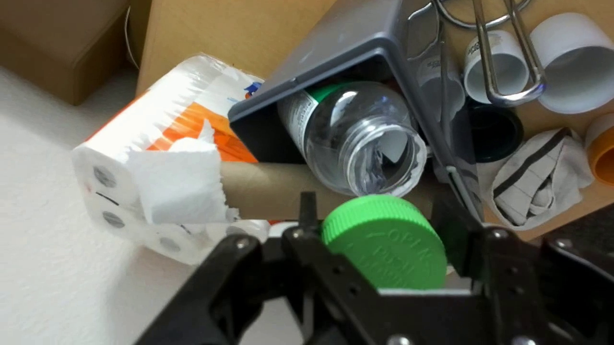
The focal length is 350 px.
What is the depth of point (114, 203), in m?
0.550
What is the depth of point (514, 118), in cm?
49.7
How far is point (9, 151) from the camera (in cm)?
70.9
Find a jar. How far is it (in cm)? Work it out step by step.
Pixel: (354, 136)
Edge pixels: (307, 164), (409, 116)
Apparent span = sqrt((409 - 307)**2 + (164 - 116)**2) = 113 px
True span ~ 7.4 cm
Depth = focal length * true span / apparent span = 350 * 7.4 / 113 = 22.9 cm
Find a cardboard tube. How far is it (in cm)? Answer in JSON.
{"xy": [264, 189], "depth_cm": 25.5}
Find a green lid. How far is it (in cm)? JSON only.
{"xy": [388, 249], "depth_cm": 14.1}
